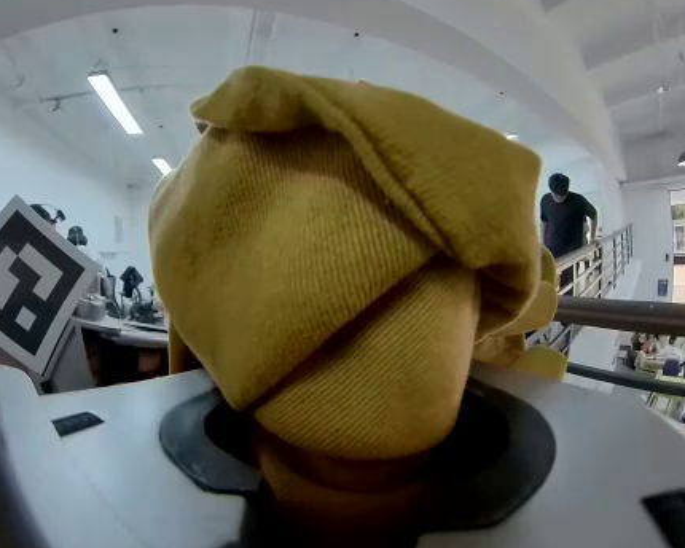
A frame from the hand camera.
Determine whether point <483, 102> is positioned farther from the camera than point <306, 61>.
yes
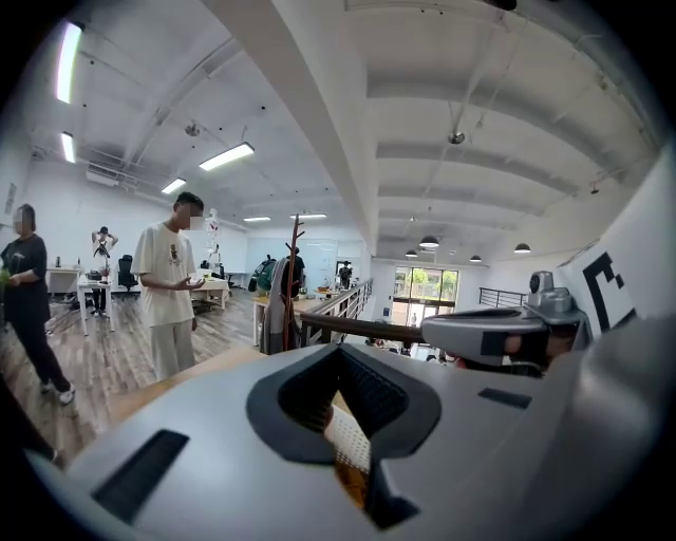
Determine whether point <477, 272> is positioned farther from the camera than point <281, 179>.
yes
